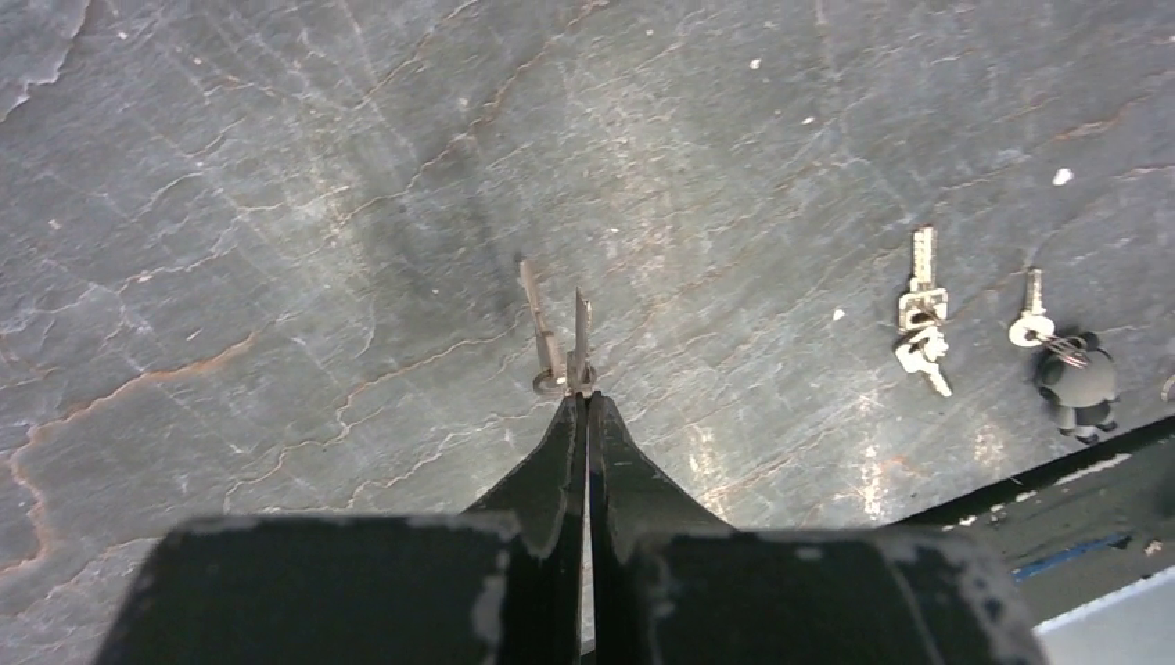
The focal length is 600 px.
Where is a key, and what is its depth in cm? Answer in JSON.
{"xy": [923, 304], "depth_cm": 22.8}
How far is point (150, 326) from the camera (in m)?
0.167
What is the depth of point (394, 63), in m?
0.154
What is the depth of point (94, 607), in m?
0.201
